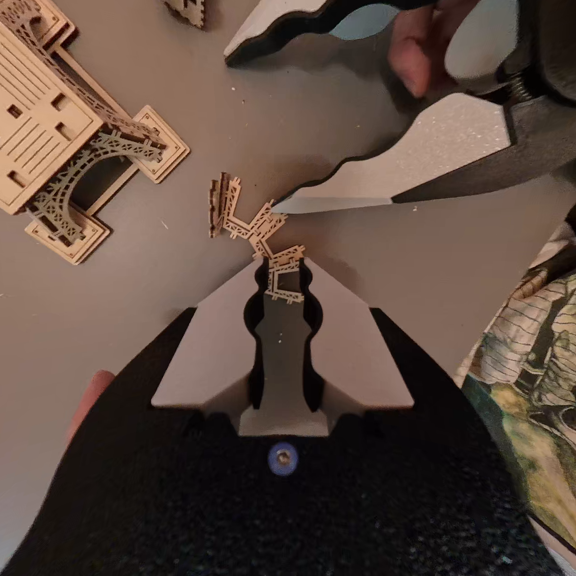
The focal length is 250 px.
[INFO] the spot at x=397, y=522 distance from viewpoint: 0.04 meters.
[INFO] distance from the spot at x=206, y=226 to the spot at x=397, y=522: 0.14 meters.
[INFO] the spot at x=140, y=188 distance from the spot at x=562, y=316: 0.35 meters.
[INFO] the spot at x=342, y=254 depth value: 0.17 meters.
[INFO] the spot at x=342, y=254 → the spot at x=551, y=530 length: 0.30 meters.
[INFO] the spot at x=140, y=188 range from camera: 0.13 meters.
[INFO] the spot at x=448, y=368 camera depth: 0.24 meters.
